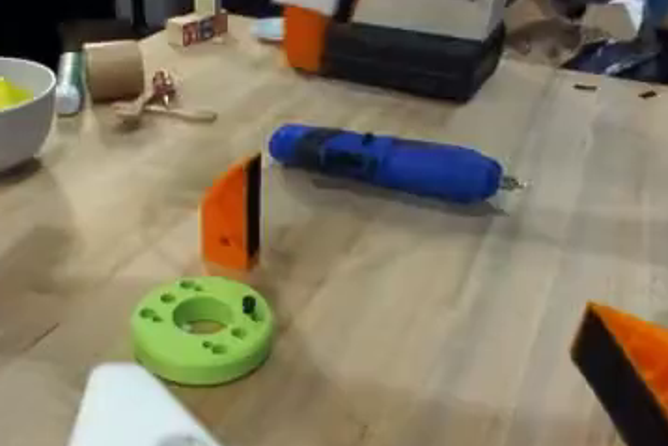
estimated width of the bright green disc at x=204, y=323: 8.4 cm
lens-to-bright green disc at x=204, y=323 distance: 44.4 cm
